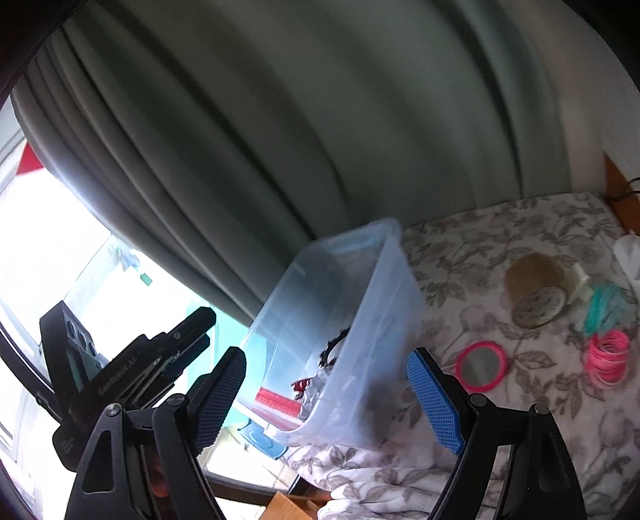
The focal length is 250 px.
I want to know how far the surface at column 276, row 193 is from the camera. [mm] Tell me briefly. In camera coordinates, the surface at column 276, row 193 has a depth of 527 mm.
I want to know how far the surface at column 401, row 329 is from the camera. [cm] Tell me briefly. The estimated depth of the surface at column 401, row 329 from the camera is 32.1 cm.
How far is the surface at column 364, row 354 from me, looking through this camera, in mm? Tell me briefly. The camera is separated from the surface at column 364, row 354 by 238 mm.
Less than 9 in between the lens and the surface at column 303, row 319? no
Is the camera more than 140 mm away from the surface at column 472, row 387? yes
